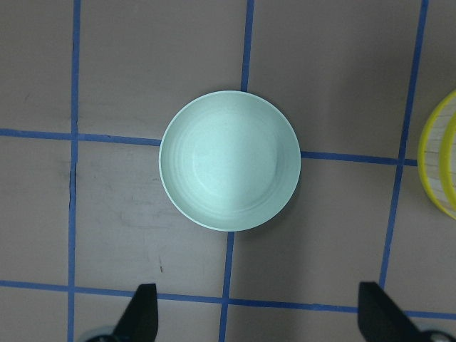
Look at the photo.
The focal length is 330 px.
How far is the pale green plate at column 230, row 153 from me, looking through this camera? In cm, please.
48.5 cm.
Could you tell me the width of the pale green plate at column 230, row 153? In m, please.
0.198 m.
